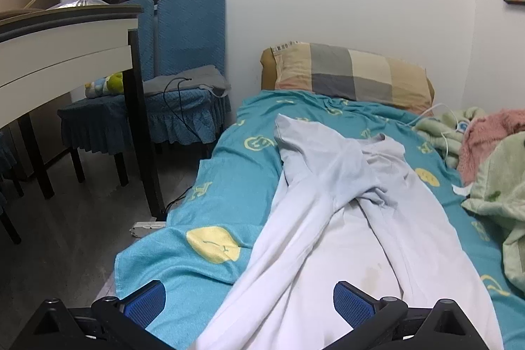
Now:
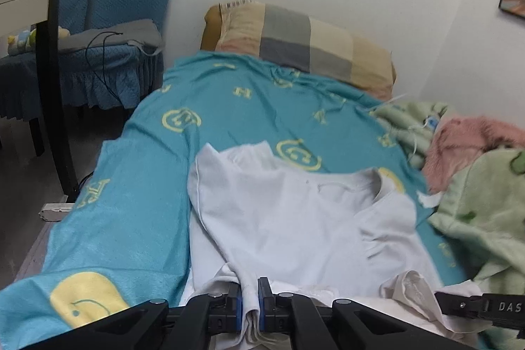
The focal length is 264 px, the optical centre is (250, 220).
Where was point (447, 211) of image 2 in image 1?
[477, 195]
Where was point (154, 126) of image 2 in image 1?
[239, 148]
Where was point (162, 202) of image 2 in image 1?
[253, 192]
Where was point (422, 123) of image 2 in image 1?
[454, 128]
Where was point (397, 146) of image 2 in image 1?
[434, 151]
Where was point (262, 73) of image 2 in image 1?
[317, 104]
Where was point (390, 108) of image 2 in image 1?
[427, 120]
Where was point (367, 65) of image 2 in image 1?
[405, 86]
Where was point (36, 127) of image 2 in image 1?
[120, 160]
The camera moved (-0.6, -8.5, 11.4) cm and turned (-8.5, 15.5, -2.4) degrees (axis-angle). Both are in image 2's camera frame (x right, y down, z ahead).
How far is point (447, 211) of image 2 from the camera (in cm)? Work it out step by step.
In image 1: (477, 195)
Lens distortion: too large to triangulate
Estimated depth ≈ 39.1 cm
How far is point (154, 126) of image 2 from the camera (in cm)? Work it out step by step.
In image 1: (239, 148)
Lens distortion: too large to triangulate
Estimated depth ≈ 36.5 cm
